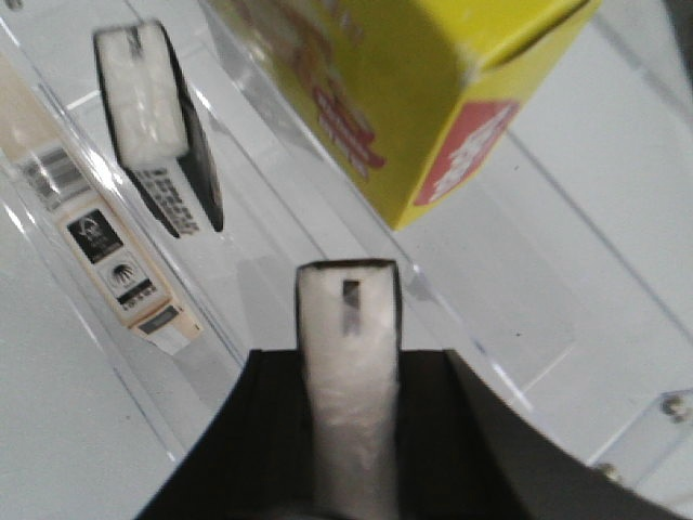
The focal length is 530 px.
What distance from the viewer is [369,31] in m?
0.117

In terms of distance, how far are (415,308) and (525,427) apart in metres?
0.244

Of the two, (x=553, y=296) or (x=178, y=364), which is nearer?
(x=178, y=364)

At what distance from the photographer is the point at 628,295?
350mm

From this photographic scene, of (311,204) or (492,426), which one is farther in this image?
(311,204)

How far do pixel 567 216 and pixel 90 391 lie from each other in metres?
0.315

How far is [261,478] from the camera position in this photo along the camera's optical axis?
0.256 ft

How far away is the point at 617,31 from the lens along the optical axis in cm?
41.5

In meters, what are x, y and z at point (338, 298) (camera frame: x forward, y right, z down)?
(0.099, -0.001, 0.009)

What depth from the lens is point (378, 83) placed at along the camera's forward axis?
127 millimetres

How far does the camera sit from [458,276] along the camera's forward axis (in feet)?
1.115

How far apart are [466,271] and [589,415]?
11.2 cm

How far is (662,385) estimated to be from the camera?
0.334m

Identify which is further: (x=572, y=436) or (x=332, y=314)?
(x=572, y=436)

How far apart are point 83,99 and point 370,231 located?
20.1 cm

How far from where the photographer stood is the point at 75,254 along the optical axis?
22.8 centimetres

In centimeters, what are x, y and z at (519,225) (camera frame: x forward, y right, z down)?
(35.5, 11.7, -1.4)

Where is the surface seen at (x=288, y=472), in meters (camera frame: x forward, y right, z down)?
(0.079, -0.008, 0.033)

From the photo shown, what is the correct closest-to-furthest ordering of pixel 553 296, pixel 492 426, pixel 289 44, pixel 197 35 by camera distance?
1. pixel 492 426
2. pixel 289 44
3. pixel 553 296
4. pixel 197 35

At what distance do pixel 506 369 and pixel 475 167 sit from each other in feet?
0.625

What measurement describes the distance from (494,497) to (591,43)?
41.9 centimetres

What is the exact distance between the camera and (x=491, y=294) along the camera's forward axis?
33.9 centimetres

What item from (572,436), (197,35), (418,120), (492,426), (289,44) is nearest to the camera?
(492,426)
